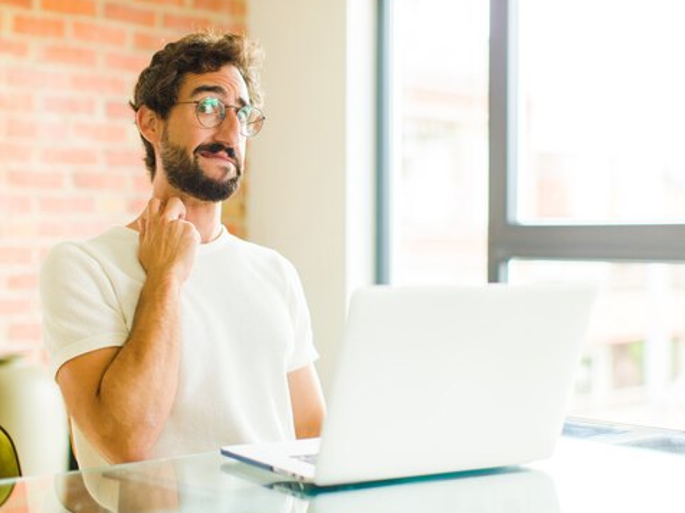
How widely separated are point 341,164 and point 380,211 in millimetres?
206

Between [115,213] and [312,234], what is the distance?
64 cm

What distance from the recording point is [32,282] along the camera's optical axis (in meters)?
3.49

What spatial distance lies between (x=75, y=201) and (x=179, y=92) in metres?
1.40

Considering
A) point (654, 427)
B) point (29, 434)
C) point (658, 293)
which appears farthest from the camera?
point (658, 293)

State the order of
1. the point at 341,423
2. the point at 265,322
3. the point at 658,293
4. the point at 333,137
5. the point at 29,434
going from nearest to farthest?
the point at 341,423
the point at 265,322
the point at 29,434
the point at 333,137
the point at 658,293

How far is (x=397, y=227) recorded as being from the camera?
3830mm

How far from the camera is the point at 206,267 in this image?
225 centimetres

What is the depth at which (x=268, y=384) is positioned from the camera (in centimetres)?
220

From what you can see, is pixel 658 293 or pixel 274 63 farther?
pixel 658 293

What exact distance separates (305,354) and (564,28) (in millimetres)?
1729

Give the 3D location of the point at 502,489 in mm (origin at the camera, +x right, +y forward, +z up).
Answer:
(195, 1402, -283)

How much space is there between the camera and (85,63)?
11.9 feet

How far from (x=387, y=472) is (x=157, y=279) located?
0.79 m

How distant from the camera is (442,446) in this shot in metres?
1.44

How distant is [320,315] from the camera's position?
12.5 feet

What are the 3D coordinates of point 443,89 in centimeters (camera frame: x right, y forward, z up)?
(50, 571, 82)

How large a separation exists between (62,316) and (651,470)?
1.03m

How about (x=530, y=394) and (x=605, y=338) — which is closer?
(x=530, y=394)

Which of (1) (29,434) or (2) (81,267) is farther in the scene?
(1) (29,434)

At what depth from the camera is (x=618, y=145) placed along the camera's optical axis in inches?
150

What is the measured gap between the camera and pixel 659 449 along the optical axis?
1.71m

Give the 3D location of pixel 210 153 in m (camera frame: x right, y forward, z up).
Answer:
(-0.26, 2.27, 0.20)
